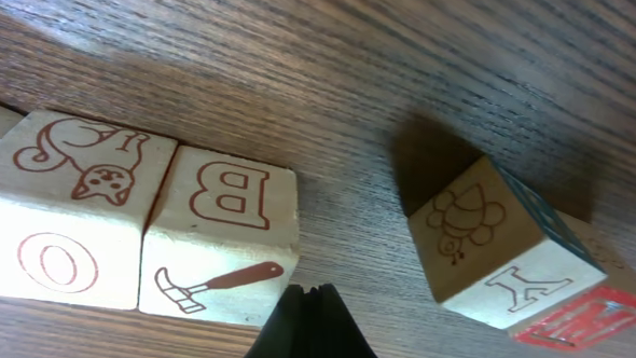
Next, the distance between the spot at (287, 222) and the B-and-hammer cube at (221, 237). 0.015 m
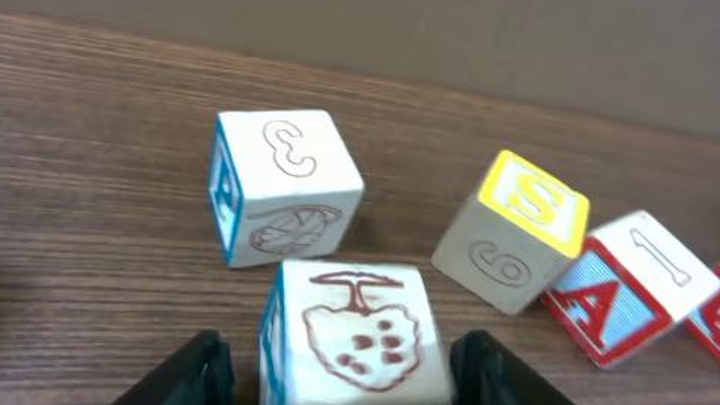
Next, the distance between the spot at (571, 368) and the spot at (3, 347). 0.144 m
